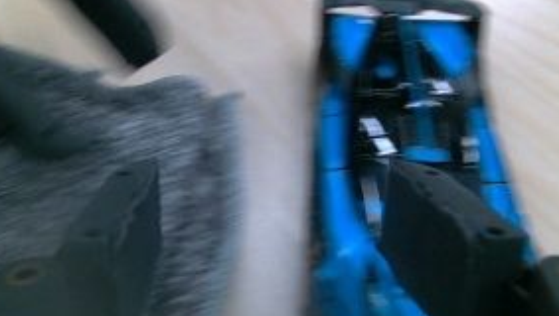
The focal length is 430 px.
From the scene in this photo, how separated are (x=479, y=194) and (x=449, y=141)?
0.066ft

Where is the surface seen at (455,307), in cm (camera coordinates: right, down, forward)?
(2.8, 2.4, 7.2)

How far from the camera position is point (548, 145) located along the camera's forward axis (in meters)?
0.190

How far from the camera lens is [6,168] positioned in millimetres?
160

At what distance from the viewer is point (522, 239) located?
67 mm

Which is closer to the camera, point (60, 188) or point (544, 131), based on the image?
point (60, 188)

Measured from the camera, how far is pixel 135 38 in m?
0.143

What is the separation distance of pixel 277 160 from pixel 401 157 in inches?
2.02

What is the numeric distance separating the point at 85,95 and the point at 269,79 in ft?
0.271

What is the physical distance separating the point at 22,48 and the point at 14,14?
30 millimetres

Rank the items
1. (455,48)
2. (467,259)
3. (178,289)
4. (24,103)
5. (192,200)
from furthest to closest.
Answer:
(455,48)
(192,200)
(178,289)
(24,103)
(467,259)

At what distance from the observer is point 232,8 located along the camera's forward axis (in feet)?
0.760

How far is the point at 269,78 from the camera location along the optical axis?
8.00 inches

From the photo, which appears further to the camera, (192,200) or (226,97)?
(226,97)

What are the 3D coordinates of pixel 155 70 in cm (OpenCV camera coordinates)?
(-6.0, -4.2, 20.3)

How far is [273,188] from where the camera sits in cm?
17.0

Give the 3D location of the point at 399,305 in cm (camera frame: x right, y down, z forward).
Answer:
(3.3, 4.1, 12.4)

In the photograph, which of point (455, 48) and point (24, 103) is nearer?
point (24, 103)

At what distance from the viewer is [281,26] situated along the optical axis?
22.5 centimetres

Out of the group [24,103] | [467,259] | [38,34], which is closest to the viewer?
[467,259]

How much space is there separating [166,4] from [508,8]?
0.182 meters

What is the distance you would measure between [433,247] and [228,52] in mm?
159

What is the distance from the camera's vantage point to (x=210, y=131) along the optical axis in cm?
17.6
